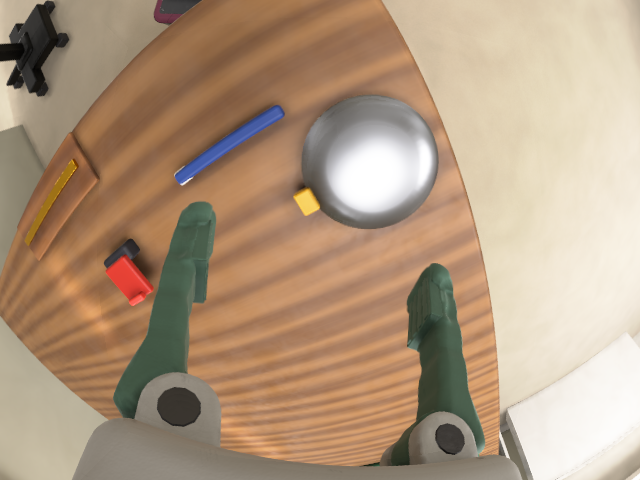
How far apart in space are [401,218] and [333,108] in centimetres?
14.7

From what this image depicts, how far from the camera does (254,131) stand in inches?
10.87

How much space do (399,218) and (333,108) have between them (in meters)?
0.145

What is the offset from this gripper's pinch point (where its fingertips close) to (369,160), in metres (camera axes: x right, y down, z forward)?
(0.052, -0.092, 0.150)

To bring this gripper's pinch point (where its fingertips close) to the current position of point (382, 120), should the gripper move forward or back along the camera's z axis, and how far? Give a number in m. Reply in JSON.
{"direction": "forward", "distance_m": 0.130}

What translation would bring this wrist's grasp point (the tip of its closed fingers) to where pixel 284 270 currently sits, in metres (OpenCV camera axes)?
(-0.047, 0.032, 0.241)

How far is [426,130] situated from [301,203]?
0.519 feet

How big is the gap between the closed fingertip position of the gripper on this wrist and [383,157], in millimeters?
189

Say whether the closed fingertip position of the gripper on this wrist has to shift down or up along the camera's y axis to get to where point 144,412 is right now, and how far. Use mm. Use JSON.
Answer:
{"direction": "down", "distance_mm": 26}

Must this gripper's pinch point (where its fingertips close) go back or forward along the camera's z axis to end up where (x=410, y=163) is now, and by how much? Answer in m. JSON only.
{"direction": "forward", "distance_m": 0.151}

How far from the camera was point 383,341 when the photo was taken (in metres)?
0.444

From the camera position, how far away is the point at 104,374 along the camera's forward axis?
0.559 metres

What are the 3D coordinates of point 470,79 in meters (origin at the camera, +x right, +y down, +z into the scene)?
(0.591, -0.630, 0.883)

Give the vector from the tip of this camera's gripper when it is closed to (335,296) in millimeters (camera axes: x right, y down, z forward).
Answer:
(22, 71, 261)

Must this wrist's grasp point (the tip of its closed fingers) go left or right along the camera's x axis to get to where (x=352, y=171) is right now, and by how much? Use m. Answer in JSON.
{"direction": "right", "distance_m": 0.035}

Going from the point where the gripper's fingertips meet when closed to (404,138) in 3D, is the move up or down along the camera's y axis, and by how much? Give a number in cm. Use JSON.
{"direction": "up", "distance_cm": 11.4}

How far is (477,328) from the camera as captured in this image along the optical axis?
43.6 cm

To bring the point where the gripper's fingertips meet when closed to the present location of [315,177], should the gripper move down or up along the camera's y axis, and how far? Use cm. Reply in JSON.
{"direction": "up", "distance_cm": 7.6}

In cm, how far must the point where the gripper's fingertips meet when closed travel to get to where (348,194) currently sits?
18.1

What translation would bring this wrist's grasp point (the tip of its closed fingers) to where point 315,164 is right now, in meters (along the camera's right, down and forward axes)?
(-0.004, -0.088, 0.157)
